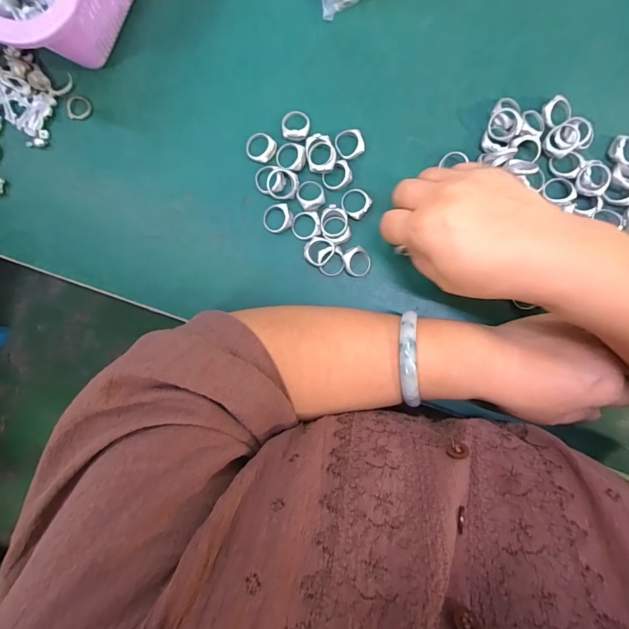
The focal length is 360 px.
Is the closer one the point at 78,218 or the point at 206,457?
the point at 206,457

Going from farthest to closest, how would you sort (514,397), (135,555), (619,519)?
(514,397) → (619,519) → (135,555)

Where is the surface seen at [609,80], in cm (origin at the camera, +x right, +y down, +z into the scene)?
(23.5, -18.7, 28.4)

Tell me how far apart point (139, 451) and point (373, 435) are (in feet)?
0.429

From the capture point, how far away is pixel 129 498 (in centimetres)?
15.7

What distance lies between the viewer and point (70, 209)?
29.3 centimetres

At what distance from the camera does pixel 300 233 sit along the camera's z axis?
290 millimetres

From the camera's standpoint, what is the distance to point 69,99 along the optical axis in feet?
0.941

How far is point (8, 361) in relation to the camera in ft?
3.356

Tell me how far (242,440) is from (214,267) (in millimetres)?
149

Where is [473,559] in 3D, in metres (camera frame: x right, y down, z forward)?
(0.080, 0.123, 0.179)

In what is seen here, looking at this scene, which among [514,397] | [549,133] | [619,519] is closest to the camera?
[619,519]

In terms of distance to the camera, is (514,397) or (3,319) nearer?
(514,397)

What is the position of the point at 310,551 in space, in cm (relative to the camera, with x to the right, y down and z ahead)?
(-0.2, 10.5, 15.7)

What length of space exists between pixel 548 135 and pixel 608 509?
0.861 ft

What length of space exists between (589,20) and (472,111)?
0.112 m

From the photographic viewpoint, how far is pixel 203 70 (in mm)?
288

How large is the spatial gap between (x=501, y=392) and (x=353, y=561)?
14.4cm

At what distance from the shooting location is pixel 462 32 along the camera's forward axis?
0.287 metres

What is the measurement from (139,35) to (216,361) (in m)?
0.280

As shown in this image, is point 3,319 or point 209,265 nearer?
point 209,265

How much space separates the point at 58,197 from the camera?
0.955 ft

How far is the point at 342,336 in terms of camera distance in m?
0.237
